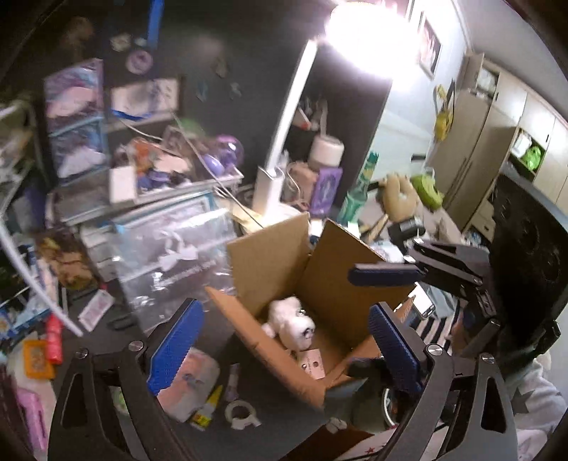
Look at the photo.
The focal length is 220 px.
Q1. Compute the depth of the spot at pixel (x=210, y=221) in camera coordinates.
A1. 36.8 centimeters

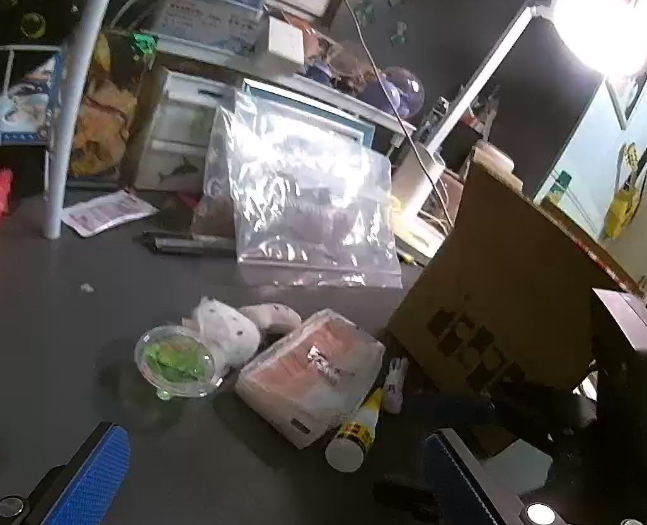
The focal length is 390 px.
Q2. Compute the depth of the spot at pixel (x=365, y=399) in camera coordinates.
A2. 25.2 centimeters

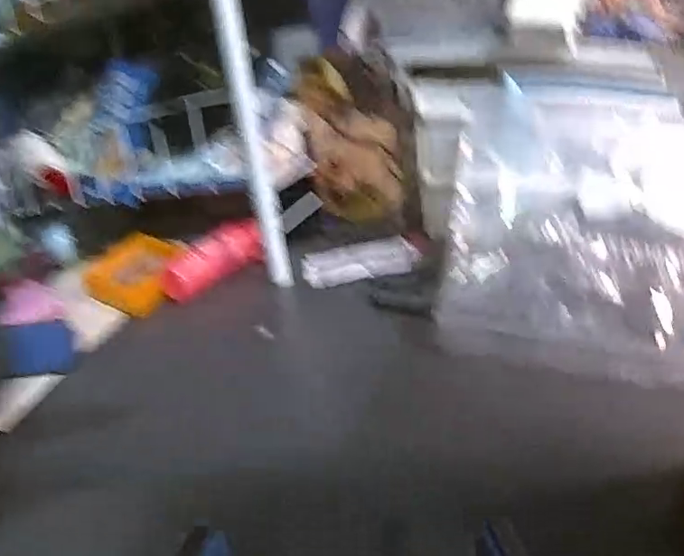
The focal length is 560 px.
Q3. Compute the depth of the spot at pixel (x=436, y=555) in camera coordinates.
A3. 18.1 centimeters

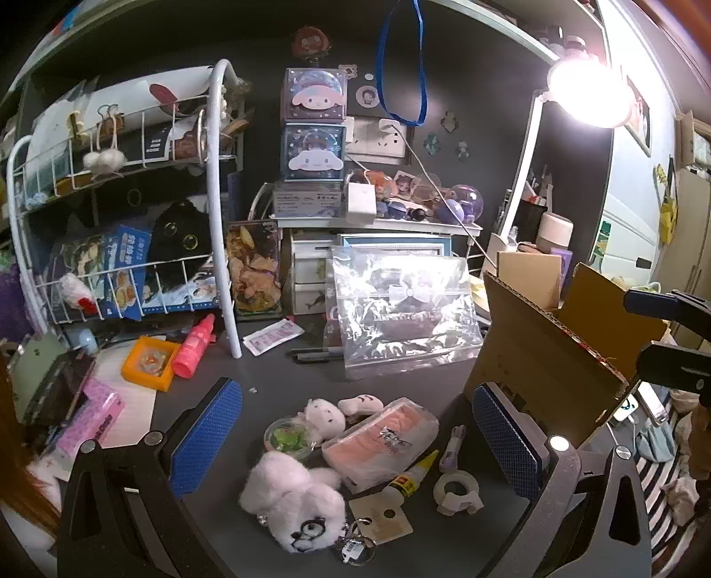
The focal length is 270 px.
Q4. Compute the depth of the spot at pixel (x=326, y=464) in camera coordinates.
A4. 22.4 centimeters

